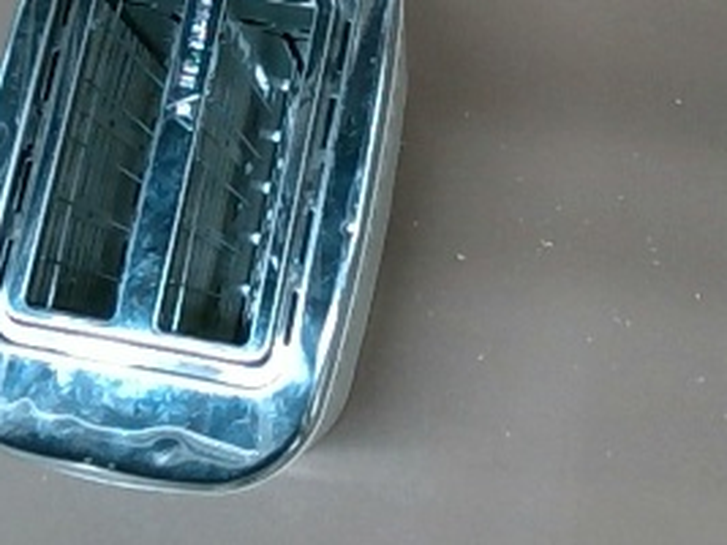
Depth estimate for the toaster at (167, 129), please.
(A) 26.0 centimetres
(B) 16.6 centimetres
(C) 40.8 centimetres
C
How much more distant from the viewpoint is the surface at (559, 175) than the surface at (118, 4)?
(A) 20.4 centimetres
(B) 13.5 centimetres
B
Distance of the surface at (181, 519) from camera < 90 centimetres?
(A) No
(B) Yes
B
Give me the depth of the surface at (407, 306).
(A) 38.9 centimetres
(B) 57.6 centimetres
B
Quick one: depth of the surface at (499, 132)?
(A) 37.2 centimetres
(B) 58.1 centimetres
B
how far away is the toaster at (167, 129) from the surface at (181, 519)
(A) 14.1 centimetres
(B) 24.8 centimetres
B
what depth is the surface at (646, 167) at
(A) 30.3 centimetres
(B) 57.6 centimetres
B
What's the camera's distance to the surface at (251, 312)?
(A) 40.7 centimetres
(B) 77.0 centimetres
A
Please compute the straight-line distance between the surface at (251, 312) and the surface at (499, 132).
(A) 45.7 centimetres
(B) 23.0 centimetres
B
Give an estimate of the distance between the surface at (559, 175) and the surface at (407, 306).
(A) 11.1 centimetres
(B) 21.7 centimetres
A
